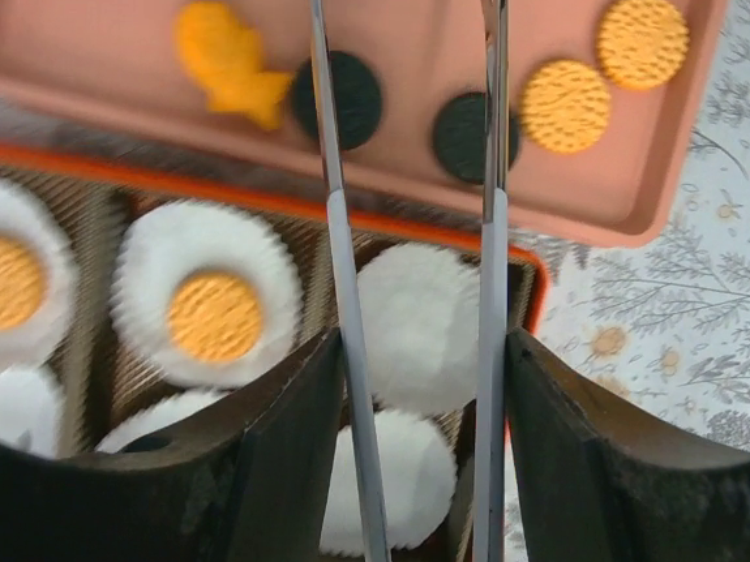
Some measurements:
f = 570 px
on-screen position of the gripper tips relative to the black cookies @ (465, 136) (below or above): Below.
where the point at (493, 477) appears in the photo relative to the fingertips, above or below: Below.
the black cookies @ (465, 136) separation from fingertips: 15.9 centimeters.
